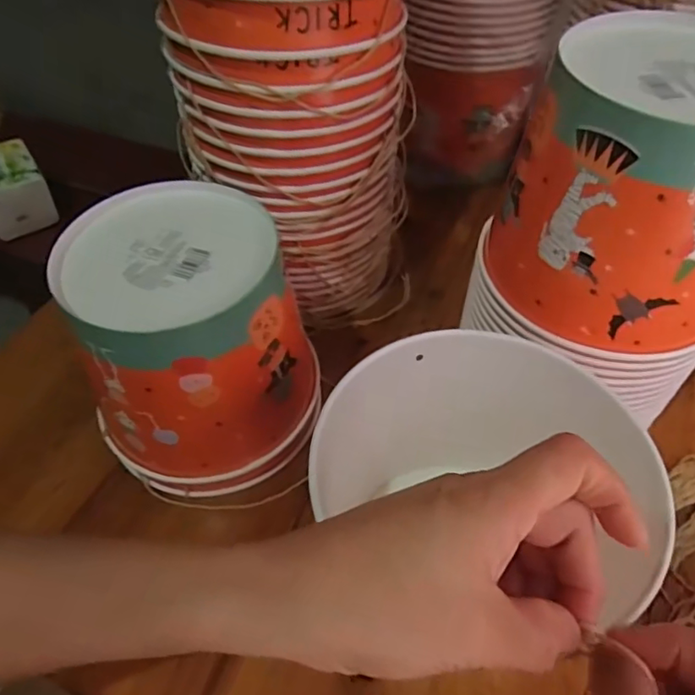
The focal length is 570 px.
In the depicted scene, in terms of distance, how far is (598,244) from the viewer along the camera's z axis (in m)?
0.301

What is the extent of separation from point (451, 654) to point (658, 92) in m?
0.281

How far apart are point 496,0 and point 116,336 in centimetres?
41.8

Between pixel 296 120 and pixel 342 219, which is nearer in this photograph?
pixel 296 120

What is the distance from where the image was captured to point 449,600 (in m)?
0.181

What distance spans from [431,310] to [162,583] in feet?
1.213

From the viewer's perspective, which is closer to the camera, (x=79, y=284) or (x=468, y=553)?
(x=468, y=553)

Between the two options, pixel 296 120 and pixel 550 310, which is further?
pixel 296 120

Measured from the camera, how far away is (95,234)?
0.355m

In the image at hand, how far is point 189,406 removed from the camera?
0.337 m

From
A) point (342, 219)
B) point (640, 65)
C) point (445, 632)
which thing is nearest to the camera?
point (445, 632)

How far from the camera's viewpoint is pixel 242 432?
365 millimetres

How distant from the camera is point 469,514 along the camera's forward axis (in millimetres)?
188

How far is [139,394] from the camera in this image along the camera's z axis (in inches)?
12.92

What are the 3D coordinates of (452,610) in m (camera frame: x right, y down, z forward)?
(0.033, 0.083, 0.181)

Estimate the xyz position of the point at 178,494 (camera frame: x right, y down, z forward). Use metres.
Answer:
(-0.118, 0.103, 0.402)

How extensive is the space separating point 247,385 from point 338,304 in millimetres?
171

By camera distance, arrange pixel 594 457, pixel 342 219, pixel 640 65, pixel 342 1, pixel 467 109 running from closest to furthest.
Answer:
pixel 594 457, pixel 640 65, pixel 342 1, pixel 342 219, pixel 467 109

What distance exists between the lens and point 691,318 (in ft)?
1.061

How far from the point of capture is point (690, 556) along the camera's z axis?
1.222ft

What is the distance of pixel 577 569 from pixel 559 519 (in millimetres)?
20

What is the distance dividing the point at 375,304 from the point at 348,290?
0.114 ft

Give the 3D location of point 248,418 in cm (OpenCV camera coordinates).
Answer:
(-6.3, 4.5, 36.3)
